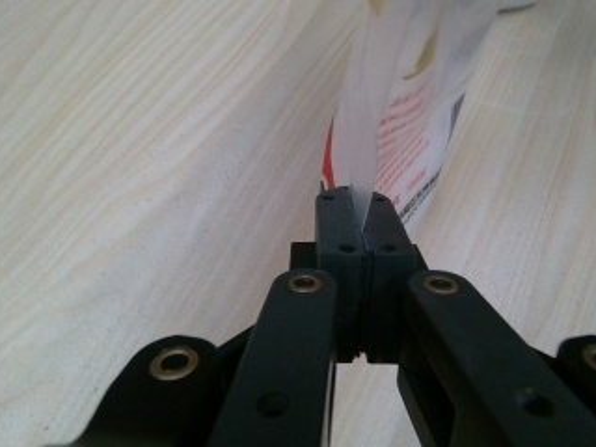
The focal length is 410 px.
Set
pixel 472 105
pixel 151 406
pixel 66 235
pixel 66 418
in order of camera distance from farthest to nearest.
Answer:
pixel 472 105 > pixel 66 235 > pixel 66 418 > pixel 151 406

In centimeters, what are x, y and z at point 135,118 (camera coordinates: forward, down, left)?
(21.5, -5.5, 8.4)

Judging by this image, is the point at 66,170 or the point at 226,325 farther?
the point at 66,170

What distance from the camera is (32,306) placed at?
174 millimetres

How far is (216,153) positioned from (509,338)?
174 mm

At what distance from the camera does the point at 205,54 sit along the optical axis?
23.6 centimetres

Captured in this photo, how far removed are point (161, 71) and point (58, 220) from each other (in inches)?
3.83

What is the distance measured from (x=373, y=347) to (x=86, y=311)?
0.14 m

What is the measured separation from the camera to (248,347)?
6.1 centimetres

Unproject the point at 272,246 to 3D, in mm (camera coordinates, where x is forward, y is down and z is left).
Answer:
(189, 11, 11)

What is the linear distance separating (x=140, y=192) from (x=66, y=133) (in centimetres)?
5.3

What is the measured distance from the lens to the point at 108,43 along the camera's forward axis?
0.24 m

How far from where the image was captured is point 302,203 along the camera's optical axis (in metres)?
0.20

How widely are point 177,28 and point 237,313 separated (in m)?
0.17

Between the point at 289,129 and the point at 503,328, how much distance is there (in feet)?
0.57

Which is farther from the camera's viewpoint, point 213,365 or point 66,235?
point 66,235

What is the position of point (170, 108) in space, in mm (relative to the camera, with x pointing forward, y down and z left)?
(219, -61, 67)

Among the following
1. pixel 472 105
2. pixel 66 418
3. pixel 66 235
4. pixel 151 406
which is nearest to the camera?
pixel 151 406

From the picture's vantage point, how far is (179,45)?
23.8 centimetres

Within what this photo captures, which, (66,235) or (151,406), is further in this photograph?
(66,235)

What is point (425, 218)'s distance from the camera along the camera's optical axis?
19.8 cm

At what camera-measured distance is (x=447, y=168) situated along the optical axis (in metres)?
0.21

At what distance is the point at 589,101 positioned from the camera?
0.24 meters
